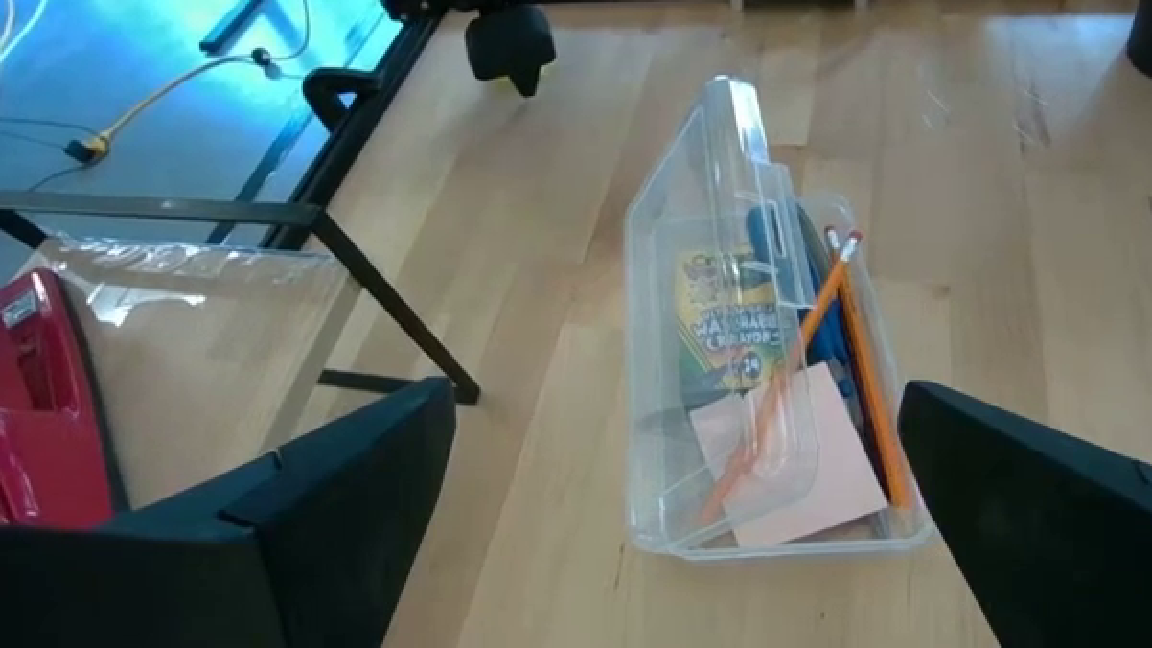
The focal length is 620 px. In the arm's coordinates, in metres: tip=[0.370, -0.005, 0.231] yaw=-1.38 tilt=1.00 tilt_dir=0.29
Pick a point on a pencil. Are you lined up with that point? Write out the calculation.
Pencil: at (742, 457)
Going straight down, the gripper lands at: (717, 641)
Gap right in the image ≈ 0.021 m
Gap up in the image ≈ 0.083 m
Image right, in the arm's axes = (cos(yaw), sin(yaw)) = (cos(-1.38), sin(-1.38)) = (0.190, -0.982)
Image up, in the arm's axes = (-sin(yaw), cos(yaw)) = (0.982, 0.190)
Move = gap right × image right + gap up × image up = 0.021 × (0.190, -0.982) + 0.083 × (0.982, 0.190) = (0.085, -0.005) m
Goal = tip + move = (0.370, -0.005) + (0.085, -0.005) = (0.455, -0.010) m
Length of the move = √(0.085² + (-0.005)²) = 0.085 m
Lined up (within 0.02 m)? 0.085 ≥ 0.02, so no
